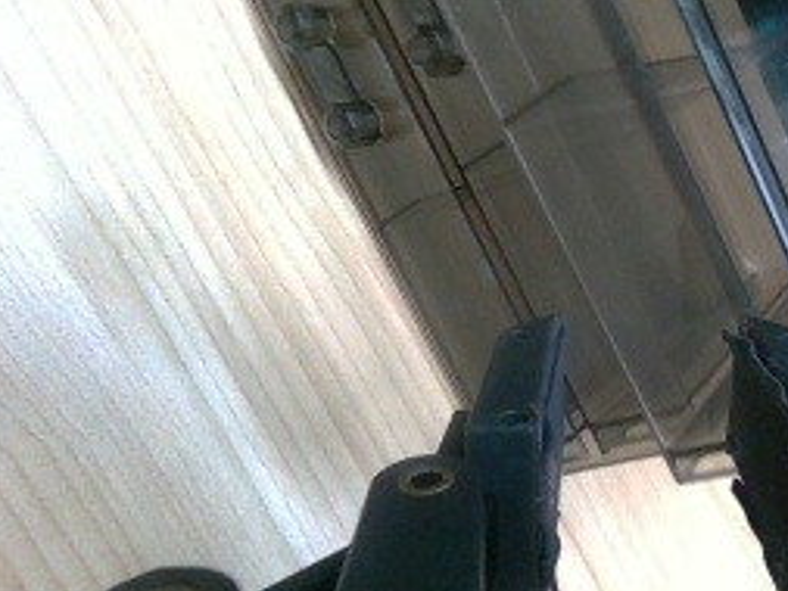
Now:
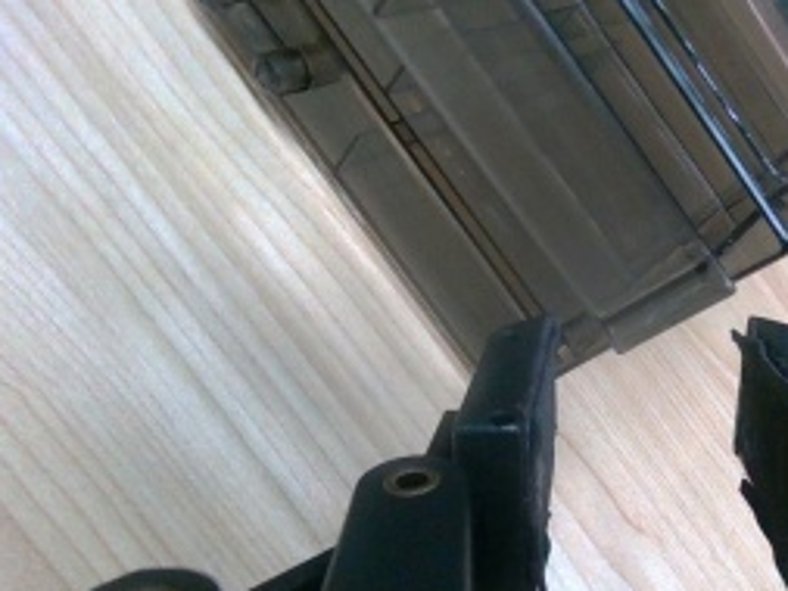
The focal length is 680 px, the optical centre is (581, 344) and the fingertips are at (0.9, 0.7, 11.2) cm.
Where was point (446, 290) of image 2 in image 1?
[478, 365]
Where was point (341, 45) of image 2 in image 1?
[421, 109]
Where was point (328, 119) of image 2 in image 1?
[389, 178]
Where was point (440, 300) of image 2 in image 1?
[465, 368]
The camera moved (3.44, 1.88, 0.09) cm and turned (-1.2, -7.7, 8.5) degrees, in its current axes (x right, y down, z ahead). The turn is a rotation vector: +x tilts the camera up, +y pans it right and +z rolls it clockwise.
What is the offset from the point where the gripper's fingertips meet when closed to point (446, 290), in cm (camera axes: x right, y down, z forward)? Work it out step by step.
Same point in image 1: (478, 365)
Lens distortion: small
Without the rotation = (478, 365) rotated by (1.2, 7.7, -8.5) degrees = (573, 359)
Shift in x = 573 - 446 = 127 px
Pixels from centre = 573 - 581 = -8 px
Depth = (focal length * move right - pixels from centre * move ahead) / shift = (680 * 3.44 - (-8) * 0.09) / 127 = (2339.2 - (-0.72)) / 127 = 2339.92 / 127 = 18.4 cm
Right of the camera = (x - centre x) * depth / focal length = (446 - 581) * 18.4 / 680 = -3.7 cm
Down from the camera = (y - centre y) * depth / focal length = (290 - 344) * 18.4 / 680 = -1.5 cm
Offset = (right, down, depth) - fingertips = (-3.7, -1.5, 18.4) - (0.9, 0.7, 11.2) = (-4.6, -2.2, 7.2) cm
Would closing now pinch that exact spot? no
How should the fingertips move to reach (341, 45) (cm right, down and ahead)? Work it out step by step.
Same point in image 1: (421, 109)
Lens distortion: small
Without the rotation = (421, 109) rotated by (1.2, 7.7, -8.5) degrees = (481, 118)
Shift in x = 481 - 341 = 140 px
Pixels from centre = 481 - 581 = -100 px
Depth = (focal length * move right - pixels from centre * move ahead) / shift = (680 * 3.44 - (-100) * 0.09) / 140 = (2339.2 - (-9)) / 140 = 2348.2 / 140 = 16.8 cm
Right of the camera = (x - centre x) * depth / focal length = (341 - 581) * 16.8 / 680 = -5.9 cm
Down from the camera = (y - centre y) * depth / focal length = (45 - 344) * 16.8 / 680 = -7.4 cm
Offset = (right, down, depth) - fingertips = (-5.9, -7.4, 16.8) - (0.9, 0.7, 11.2) = (-6.8, -8.1, 5.6) cm
Would closing now pinch that exact spot? no
